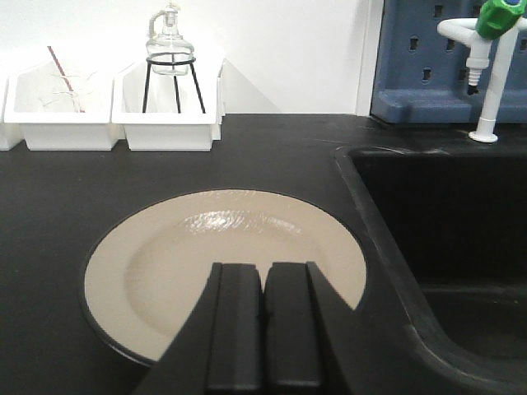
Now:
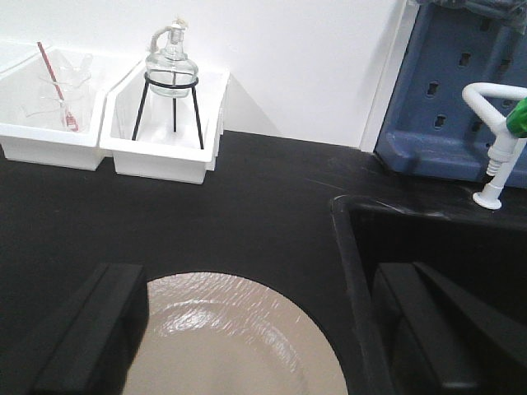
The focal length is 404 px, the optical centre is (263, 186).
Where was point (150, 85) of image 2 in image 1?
[152, 65]
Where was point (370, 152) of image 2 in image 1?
[367, 115]
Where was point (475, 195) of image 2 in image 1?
[471, 133]
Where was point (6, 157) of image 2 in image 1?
[29, 148]
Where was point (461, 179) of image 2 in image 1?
[455, 122]
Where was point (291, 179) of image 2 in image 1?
[293, 140]
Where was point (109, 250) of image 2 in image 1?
[131, 200]
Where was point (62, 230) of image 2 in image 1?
[86, 190]
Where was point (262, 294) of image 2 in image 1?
[275, 200]
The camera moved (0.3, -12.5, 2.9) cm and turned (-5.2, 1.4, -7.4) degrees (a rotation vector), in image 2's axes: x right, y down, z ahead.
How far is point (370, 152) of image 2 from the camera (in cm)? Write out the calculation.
Same point in image 1: (367, 115)
Lens distortion: small
With the camera's turn undone = (367, 115) rotated by (5.2, -1.4, 7.4) degrees = (369, 91)
Shift in y = 91 - 152 = -61 px
Pixels from centre = 91 - 186 = -95 px
Depth = (focal length × move down - pixels from centre × move ahead) / shift = (404 × (-12.5) - (-95) × 2.9) / (-61) = (-5050 - (-275.5)) / (-61) = -4774.5 / (-61) = 78.3 cm
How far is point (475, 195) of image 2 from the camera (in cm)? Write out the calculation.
Same point in image 1: (471, 133)
Lens distortion: small
With the camera's turn undone = (471, 133) rotated by (5.2, -1.4, 7.4) degrees = (469, 123)
Shift in y = 123 - 195 = -72 px
Pixels from centre = 123 - 186 = -63 px
Depth = (focal length × move down - pixels from centre × move ahead) / shift = (404 × (-12.5) - (-63) × 2.9) / (-72) = (-5050 - (-182.7)) / (-72) = -4867.3 / (-72) = 67.6 cm
